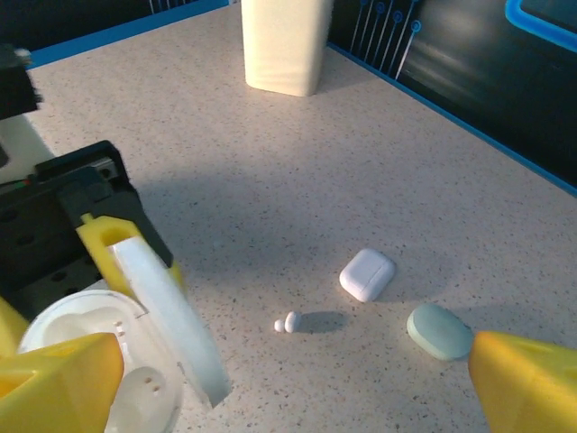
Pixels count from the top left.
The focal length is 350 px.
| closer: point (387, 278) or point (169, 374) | point (169, 374) |
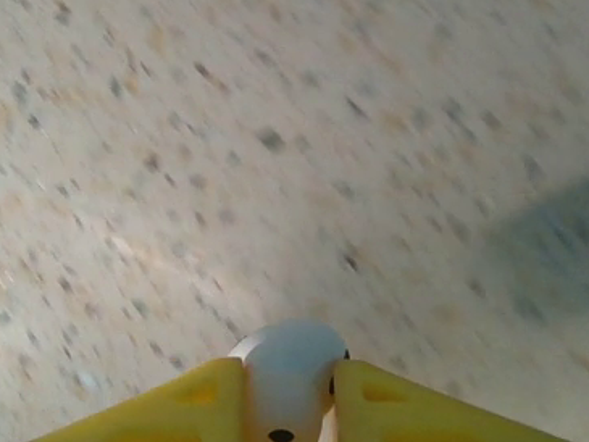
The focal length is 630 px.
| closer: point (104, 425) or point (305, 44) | point (104, 425) |
